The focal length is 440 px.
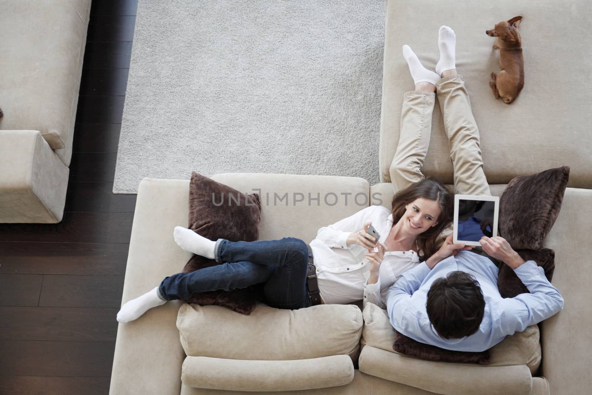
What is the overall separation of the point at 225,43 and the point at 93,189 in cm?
119

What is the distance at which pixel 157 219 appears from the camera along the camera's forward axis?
194 cm

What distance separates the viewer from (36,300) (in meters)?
2.32

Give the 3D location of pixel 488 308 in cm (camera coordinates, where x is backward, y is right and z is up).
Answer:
(-161, 70, -40)

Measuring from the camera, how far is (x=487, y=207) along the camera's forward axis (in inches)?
69.4

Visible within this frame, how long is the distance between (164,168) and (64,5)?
40.1 inches

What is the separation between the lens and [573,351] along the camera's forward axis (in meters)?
1.67

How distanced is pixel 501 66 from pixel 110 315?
2298 mm

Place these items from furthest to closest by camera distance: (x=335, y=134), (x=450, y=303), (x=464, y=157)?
(x=335, y=134) > (x=464, y=157) > (x=450, y=303)

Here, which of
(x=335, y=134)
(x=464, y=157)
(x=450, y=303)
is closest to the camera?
(x=450, y=303)

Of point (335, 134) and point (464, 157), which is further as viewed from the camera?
point (335, 134)

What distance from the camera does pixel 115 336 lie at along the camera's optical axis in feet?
7.43

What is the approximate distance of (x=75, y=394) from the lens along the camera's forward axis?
7.05 ft

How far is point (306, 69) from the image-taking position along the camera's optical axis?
8.91ft

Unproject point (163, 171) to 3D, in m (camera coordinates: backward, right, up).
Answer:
(-2.53, -0.76, 0.15)

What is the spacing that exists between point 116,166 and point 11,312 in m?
0.93

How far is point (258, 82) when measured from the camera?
2.69 m

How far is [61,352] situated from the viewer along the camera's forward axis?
7.29 ft

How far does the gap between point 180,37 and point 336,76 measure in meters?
1.02

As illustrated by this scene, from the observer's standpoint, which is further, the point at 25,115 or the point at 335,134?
the point at 335,134

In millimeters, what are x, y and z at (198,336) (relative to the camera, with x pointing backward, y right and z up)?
(-1676, -368, -525)

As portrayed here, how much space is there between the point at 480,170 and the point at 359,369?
3.25 feet

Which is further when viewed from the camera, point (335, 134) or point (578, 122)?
point (335, 134)
